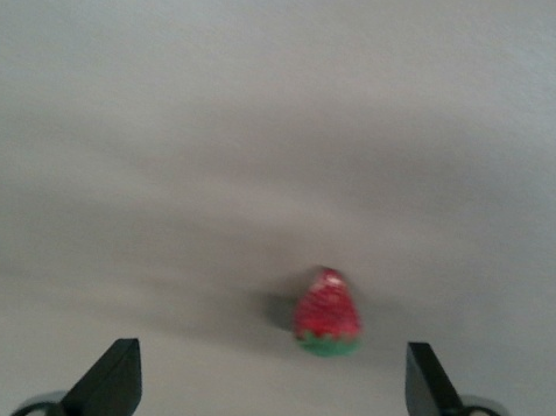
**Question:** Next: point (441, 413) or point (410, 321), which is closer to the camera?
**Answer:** Point (441, 413), by the look of it.

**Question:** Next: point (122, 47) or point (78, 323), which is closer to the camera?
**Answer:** Point (122, 47), by the look of it.

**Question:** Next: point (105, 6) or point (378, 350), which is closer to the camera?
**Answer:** Point (105, 6), by the look of it.

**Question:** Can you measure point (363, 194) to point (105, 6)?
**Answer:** Roughly 0.132 m.

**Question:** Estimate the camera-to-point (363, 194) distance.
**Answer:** 0.202 m from the camera.

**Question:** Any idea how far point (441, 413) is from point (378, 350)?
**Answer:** Estimated: 0.120 m.

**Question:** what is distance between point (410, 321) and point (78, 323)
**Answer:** Close to 0.164 m.

